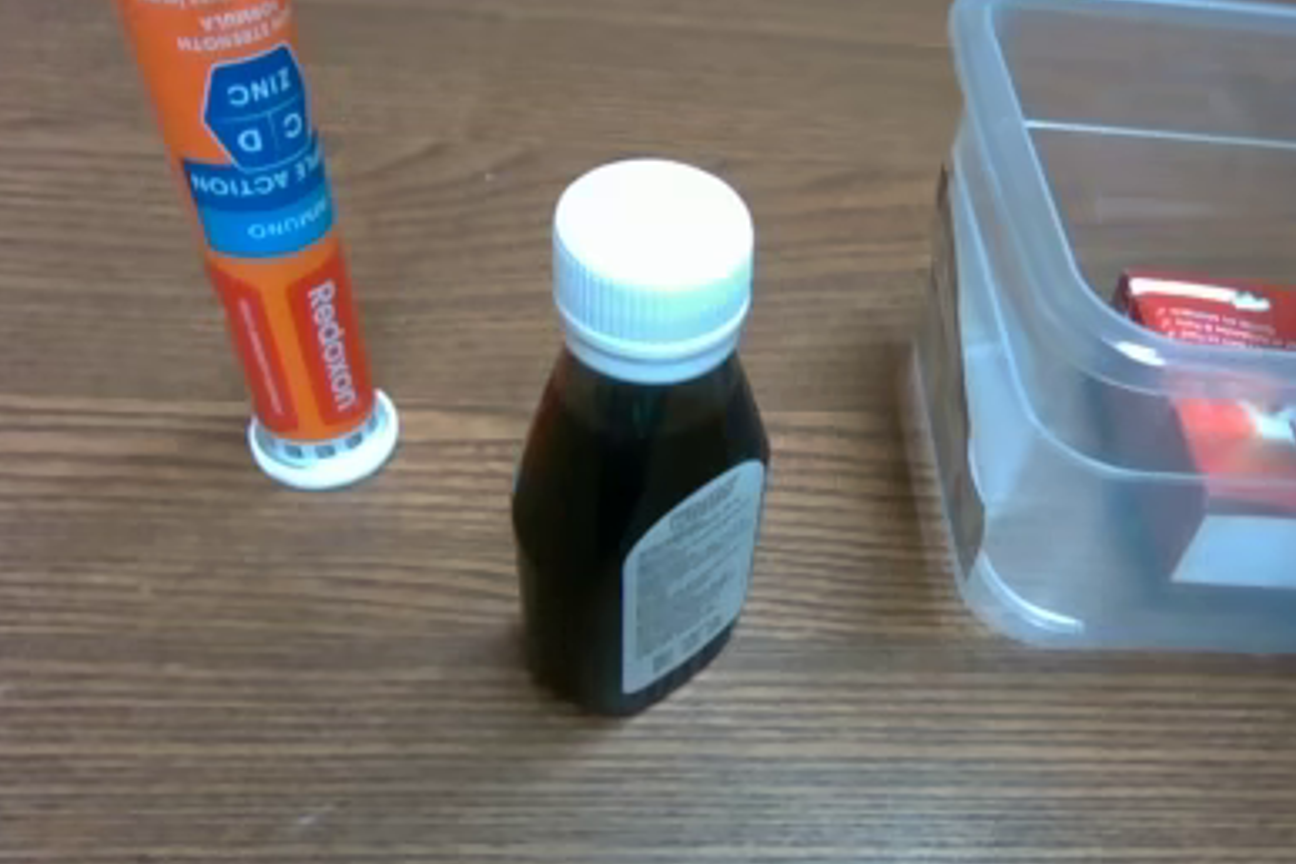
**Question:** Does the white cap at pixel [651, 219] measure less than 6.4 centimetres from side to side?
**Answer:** yes

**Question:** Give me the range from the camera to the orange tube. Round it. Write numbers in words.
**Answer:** twenty-two centimetres

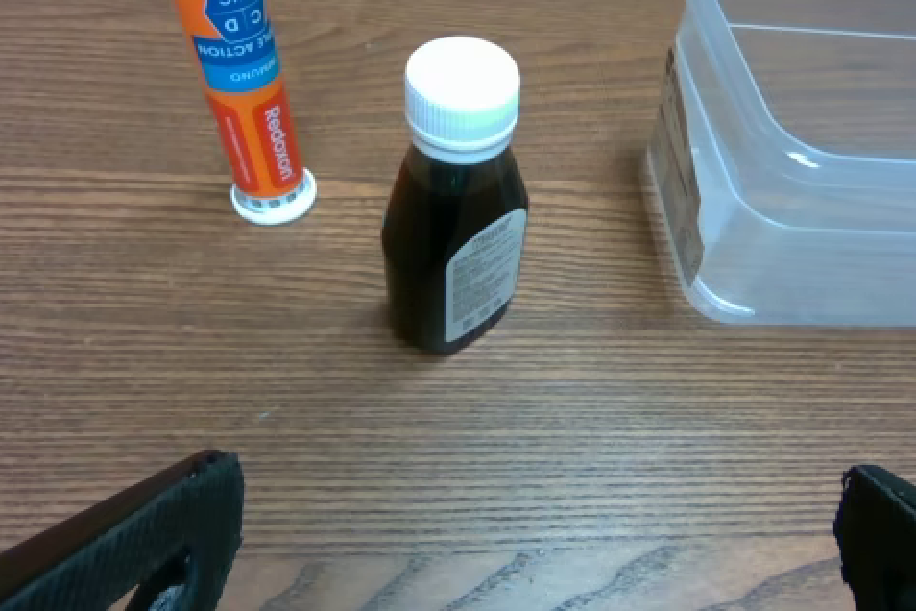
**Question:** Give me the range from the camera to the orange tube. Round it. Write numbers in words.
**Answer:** twenty-two centimetres

